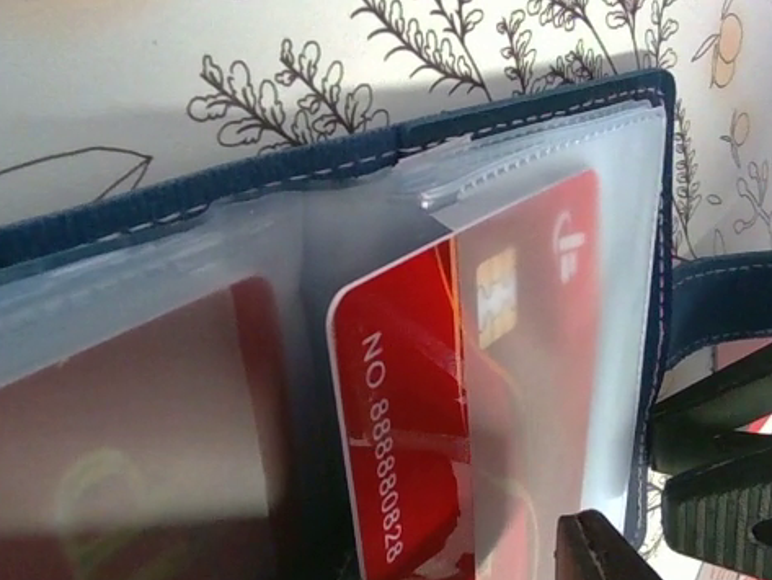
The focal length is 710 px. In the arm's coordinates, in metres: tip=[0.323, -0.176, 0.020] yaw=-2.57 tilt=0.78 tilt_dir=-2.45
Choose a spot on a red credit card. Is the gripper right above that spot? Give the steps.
Red credit card: pixel (405, 394)
Spot straight below the gripper: (475, 547)
Error right in the picture ≈ -0.014 m
Error up in the picture ≈ 0.030 m
Picture right, in the arm's axes = (cos(yaw), sin(yaw)) = (cos(-2.57), sin(-2.57)) = (-0.841, -0.541)
Picture up, in the arm's axes = (-sin(yaw), cos(yaw)) = (0.541, -0.841)
Move = error right × picture right + error up × picture up = -0.014 × (-0.841, -0.541) + 0.030 × (0.541, -0.841) = (0.028, -0.018) m
Goal = tip + move = (0.323, -0.176) + (0.028, -0.018) = (0.351, -0.194) m
Length of the move = √(0.028² + (-0.018)²) = 0.033 m
Lined up (within 0.02 m)? 0.033 ≥ 0.02, so no
